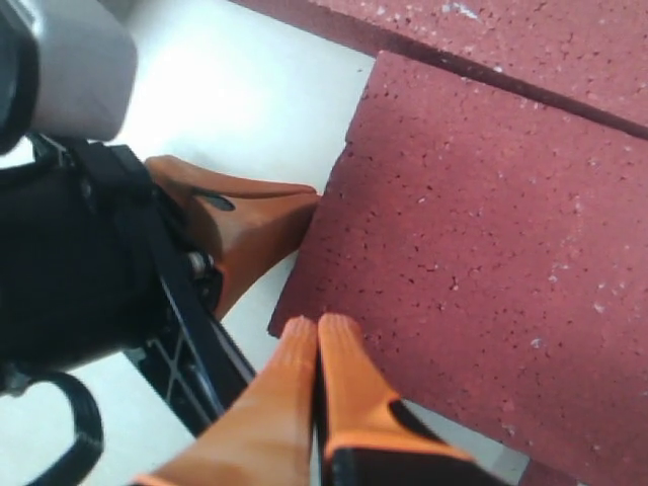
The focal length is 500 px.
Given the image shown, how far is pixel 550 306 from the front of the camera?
0.590ft

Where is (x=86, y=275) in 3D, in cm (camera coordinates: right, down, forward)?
(-5.7, 1.3, 12.2)

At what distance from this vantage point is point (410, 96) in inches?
7.35

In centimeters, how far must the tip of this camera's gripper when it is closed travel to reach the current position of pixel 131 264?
5.3

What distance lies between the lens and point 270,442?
0.068 metres

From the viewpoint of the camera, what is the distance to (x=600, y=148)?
175mm

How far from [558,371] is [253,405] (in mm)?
142

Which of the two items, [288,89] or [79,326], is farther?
[288,89]

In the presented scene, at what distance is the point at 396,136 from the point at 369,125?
0.011 metres

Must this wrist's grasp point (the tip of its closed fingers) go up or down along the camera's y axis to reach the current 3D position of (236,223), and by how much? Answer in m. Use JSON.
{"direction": "up", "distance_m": 0.031}

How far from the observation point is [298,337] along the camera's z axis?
10.2 centimetres

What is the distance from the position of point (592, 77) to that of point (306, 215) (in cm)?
11.2

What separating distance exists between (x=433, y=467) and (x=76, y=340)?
0.094 metres

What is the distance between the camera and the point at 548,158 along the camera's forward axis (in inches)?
7.02

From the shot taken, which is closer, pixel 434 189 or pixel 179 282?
pixel 179 282

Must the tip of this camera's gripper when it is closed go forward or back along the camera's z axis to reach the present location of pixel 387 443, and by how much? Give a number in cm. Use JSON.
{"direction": "back", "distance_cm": 5.2}

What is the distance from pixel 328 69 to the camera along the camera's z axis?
0.236m

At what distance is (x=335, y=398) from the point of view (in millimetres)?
81

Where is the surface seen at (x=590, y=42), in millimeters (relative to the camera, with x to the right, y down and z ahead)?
(93, -62, 173)

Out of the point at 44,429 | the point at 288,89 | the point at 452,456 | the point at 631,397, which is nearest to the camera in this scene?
the point at 452,456

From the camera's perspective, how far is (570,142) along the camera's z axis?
177 mm

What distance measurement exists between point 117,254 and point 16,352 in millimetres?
31

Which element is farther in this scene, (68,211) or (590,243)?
(590,243)

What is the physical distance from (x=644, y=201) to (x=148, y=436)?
0.250 m

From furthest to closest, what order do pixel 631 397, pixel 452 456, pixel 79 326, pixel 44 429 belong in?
pixel 44 429 > pixel 631 397 > pixel 79 326 > pixel 452 456

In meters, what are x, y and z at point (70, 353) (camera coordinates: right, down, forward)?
(-0.061, 0.032, 0.122)

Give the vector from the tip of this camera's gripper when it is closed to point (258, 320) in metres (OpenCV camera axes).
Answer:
(-0.031, 0.017, 0.126)
